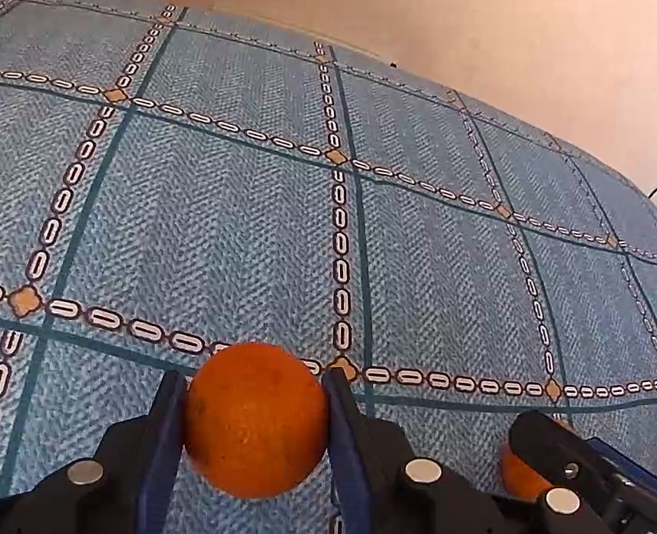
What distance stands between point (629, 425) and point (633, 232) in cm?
21.5

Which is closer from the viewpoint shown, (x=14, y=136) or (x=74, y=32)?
(x=14, y=136)

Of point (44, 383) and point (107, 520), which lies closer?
point (107, 520)

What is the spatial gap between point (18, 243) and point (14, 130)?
0.070 metres

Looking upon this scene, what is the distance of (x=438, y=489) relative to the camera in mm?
72

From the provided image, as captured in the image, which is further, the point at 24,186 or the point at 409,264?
the point at 409,264

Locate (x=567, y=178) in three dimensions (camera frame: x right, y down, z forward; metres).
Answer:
(0.221, -0.078, 0.386)

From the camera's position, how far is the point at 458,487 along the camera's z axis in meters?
0.073

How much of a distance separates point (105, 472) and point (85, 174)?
0.515 ft

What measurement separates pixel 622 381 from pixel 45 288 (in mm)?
320

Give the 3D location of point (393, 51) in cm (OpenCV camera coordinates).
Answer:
(15.7, -47.3, 96.7)

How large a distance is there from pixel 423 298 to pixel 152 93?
0.182m

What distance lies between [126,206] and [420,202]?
166 millimetres

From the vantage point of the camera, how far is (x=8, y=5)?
249mm

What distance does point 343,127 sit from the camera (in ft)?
0.957

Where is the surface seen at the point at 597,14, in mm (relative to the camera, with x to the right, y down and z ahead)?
(643, -561, 840)

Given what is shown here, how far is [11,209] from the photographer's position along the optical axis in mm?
162

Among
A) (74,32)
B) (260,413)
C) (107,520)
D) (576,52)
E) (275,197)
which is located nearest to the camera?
(107,520)

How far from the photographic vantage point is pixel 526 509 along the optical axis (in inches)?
2.86

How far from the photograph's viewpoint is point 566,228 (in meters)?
0.334

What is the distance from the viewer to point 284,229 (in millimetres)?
219

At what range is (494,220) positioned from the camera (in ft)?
0.973

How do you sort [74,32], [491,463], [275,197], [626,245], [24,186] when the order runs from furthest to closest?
[626,245] → [74,32] → [275,197] → [491,463] → [24,186]
